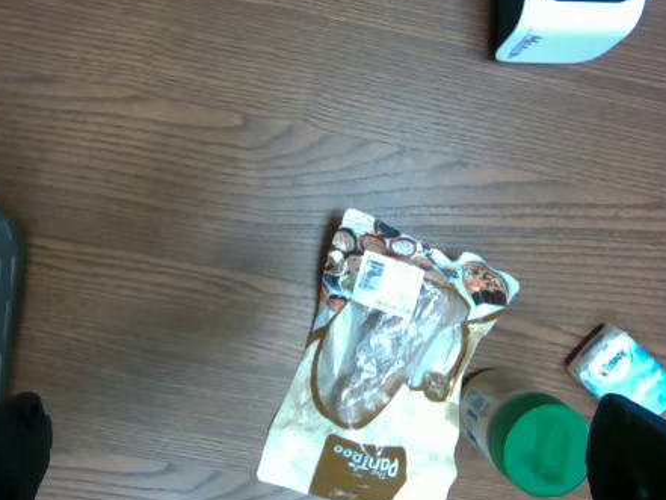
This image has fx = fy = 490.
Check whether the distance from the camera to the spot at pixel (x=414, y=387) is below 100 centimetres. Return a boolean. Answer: True
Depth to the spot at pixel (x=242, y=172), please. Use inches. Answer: Depth: 15.2 inches.
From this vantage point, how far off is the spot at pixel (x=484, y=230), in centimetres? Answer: Roughly 41.6 centimetres from the viewpoint.
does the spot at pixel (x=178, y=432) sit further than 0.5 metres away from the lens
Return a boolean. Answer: False
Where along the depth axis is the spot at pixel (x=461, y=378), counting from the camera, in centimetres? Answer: It's 40.5 centimetres away.
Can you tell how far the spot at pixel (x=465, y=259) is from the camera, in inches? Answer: It's about 15.3 inches away.
